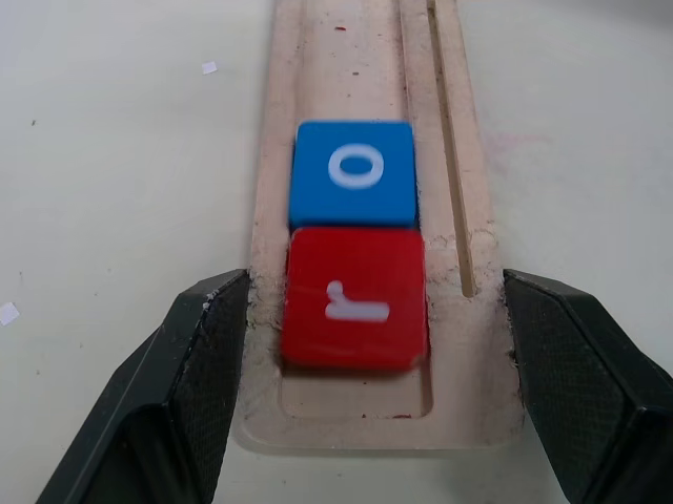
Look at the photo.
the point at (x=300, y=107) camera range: 12 centimeters
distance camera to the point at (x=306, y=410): 9 centimeters
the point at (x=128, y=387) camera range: 6 centimeters
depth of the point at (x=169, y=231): 12 centimeters
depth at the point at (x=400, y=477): 9 centimeters
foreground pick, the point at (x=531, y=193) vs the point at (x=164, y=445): The point at (x=164, y=445)
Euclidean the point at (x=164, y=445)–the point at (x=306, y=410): 3 centimeters
